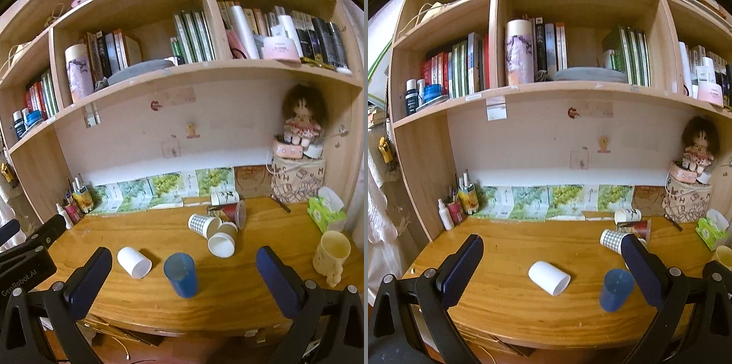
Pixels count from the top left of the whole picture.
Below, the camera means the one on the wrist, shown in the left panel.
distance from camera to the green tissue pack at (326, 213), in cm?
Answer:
37.2 cm
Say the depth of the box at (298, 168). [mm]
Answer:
483 mm
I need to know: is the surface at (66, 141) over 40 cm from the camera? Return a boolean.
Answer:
true
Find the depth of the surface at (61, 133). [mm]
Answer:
673 mm
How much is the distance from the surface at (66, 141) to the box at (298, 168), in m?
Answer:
0.988 m
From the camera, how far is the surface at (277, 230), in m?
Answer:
0.455 m
